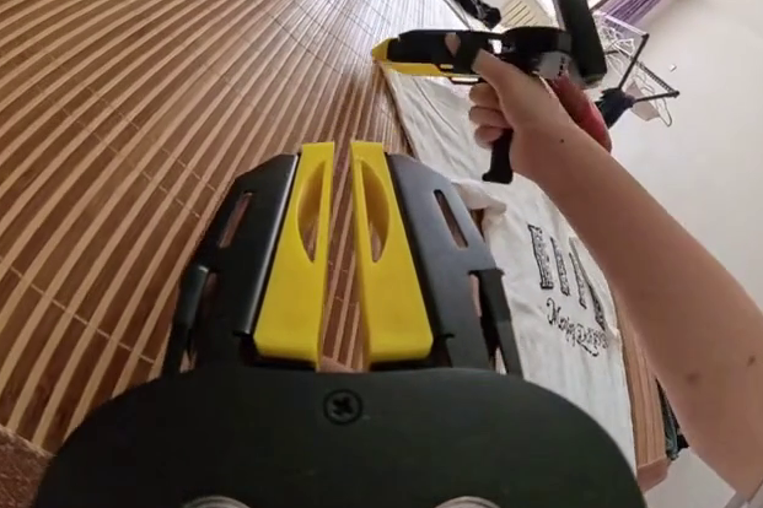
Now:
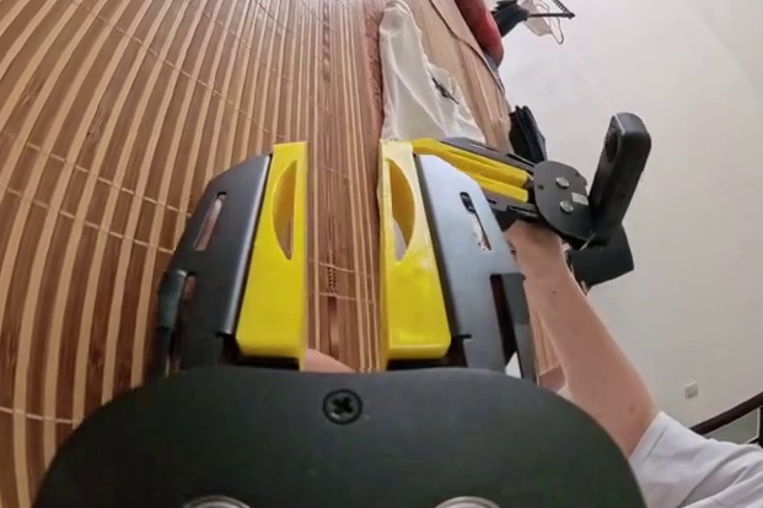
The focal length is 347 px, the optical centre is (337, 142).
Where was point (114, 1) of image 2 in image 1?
[300, 123]
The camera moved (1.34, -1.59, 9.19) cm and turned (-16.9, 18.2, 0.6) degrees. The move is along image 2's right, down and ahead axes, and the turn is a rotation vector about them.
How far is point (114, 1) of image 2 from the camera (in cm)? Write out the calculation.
Same point in image 1: (300, 123)
Lens distortion: too large to triangulate
Estimated depth ≈ 19.3 cm
